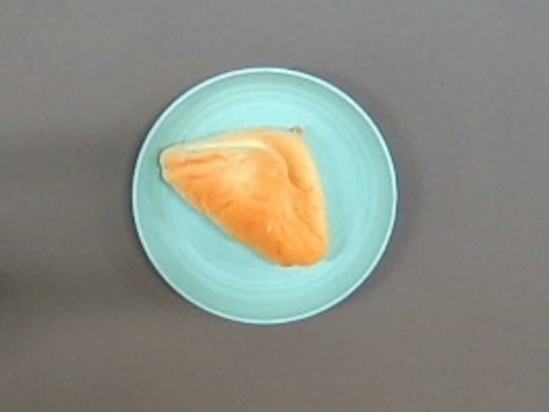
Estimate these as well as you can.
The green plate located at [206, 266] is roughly 8 inches across.
